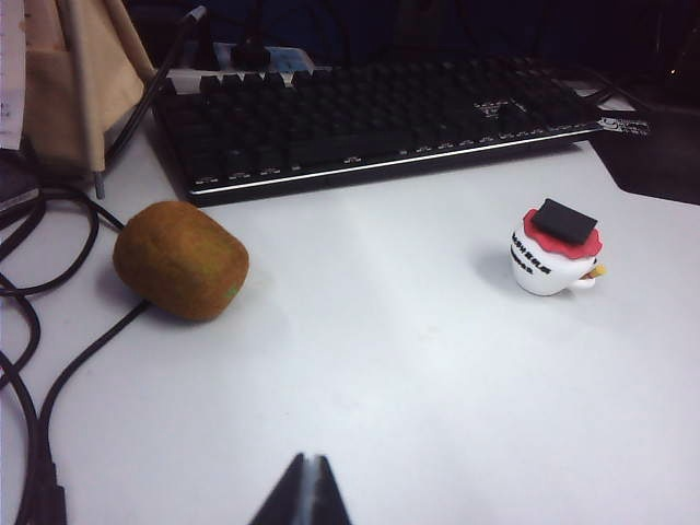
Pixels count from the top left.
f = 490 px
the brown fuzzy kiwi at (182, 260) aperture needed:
0.07m
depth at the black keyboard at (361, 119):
0.42m
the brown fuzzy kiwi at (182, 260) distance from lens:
0.25m
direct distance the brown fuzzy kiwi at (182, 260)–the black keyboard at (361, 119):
0.23m
